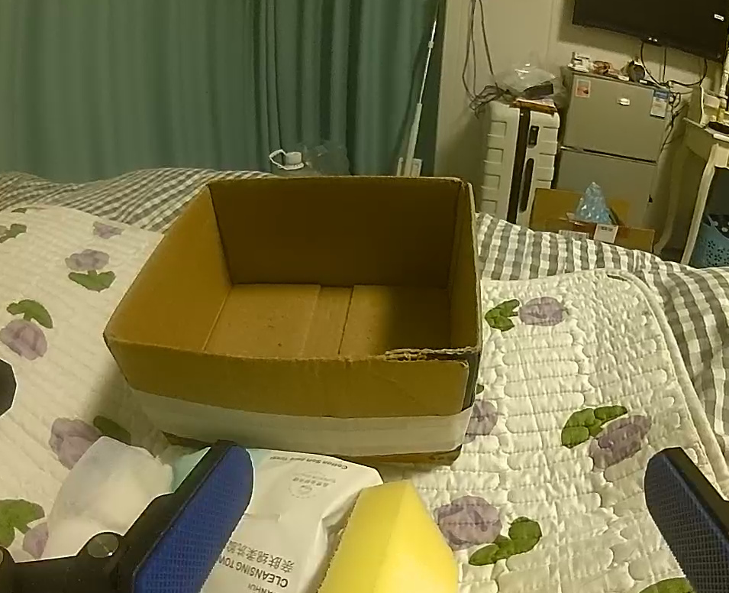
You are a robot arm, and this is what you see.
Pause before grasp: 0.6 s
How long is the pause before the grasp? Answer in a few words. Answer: 0.6 s
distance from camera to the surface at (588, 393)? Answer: 30.4 cm
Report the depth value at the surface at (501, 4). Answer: 169.9 cm
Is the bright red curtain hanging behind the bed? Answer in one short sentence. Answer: There is a curtain behind the bed, but it is green, not red.
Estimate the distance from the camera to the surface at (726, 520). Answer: 5.8 cm
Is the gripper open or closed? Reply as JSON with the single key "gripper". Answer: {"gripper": "open"}
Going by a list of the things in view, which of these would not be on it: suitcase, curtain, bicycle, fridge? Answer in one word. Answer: Bicycle
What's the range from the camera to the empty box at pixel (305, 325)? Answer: 39.7 cm
